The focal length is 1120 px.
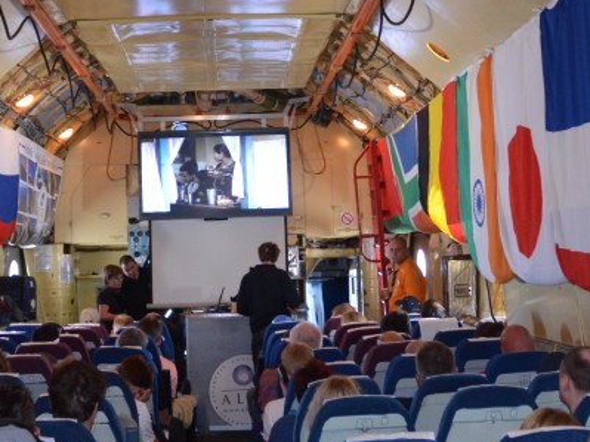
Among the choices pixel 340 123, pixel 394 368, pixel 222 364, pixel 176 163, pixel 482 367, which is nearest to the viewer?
pixel 394 368

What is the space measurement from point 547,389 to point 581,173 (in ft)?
5.90

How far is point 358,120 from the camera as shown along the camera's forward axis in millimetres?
20281

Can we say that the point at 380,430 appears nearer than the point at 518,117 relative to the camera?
Yes

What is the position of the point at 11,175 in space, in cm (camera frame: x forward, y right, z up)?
(1453, -373, 60)

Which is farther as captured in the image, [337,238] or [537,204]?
[337,238]

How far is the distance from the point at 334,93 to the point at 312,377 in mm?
12367

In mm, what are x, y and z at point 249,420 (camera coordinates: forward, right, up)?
(13064, -536, -2293)

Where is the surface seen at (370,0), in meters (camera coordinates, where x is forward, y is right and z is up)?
(12.15, 0.82, 2.39)

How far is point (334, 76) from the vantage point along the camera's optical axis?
17339mm

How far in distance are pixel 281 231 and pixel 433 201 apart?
503 cm

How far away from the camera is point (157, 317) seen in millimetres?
13370

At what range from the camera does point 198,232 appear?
1794 centimetres

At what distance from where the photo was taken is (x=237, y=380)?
12.8 metres

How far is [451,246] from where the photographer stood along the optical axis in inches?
663

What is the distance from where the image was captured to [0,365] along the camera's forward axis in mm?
8476

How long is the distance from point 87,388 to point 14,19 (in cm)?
711

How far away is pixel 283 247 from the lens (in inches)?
725

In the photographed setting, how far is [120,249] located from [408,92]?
7924 millimetres

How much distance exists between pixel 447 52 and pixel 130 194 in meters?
10.0

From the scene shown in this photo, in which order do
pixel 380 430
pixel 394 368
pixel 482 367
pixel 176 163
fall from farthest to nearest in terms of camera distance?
pixel 176 163 → pixel 482 367 → pixel 394 368 → pixel 380 430

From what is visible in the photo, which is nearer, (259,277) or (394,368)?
(394,368)

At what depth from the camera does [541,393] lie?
6.94m
